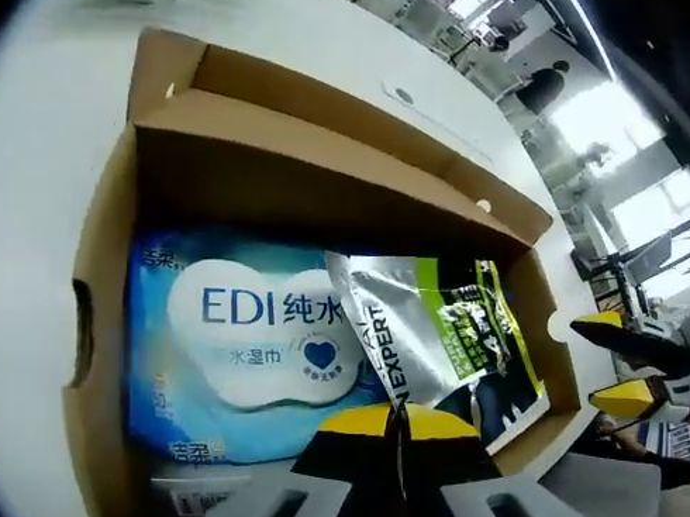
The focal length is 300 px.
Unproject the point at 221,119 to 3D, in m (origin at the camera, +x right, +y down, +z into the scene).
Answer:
(-0.066, -0.070, 0.131)

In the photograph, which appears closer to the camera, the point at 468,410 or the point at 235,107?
the point at 468,410

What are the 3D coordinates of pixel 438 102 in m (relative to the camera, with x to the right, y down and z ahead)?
(0.186, -0.337, 0.549)

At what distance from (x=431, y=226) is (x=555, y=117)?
5447mm

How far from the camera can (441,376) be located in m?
0.127

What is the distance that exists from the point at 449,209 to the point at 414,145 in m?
0.159

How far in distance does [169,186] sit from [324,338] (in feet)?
0.341

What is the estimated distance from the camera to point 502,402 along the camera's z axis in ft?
0.448

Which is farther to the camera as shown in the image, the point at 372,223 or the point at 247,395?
the point at 372,223

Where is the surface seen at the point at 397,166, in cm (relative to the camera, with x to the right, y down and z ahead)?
(4.6, -8.3, 25.6)

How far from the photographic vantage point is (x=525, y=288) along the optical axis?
0.724 ft

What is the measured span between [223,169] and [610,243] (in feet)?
9.323

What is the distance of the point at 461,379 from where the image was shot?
132mm

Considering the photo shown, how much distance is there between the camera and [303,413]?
0.412ft

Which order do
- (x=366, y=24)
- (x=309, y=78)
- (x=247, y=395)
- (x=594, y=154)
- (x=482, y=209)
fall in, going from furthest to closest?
(x=594, y=154)
(x=366, y=24)
(x=482, y=209)
(x=309, y=78)
(x=247, y=395)

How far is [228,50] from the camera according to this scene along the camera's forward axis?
18.5 cm

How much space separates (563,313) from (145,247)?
598 mm

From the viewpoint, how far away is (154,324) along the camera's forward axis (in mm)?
110

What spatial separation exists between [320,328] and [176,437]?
0.298 feet

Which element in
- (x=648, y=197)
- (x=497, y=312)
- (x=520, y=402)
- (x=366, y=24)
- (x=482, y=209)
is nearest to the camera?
(x=520, y=402)

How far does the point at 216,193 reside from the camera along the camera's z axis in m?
0.125

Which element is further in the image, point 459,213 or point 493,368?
point 459,213

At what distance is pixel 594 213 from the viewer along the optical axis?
3.150 m
